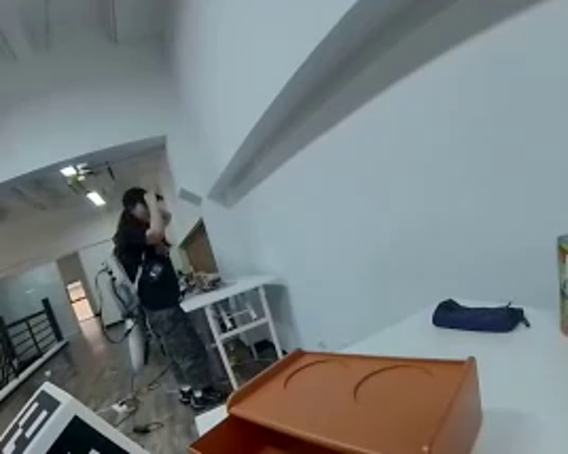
Where along the depth axis is the spot at x=329, y=187, counting from the camera?
From the viewpoint of this photo, the spot at x=329, y=187 is 133 cm away.
At what distance from the camera does the spot at x=196, y=300 appear?
The spot at x=196, y=300 sits 198 cm from the camera.
Camera distance of the spot at x=37, y=225?
Relative to the camera, the spot at x=37, y=225 sits at a depth of 443 cm.
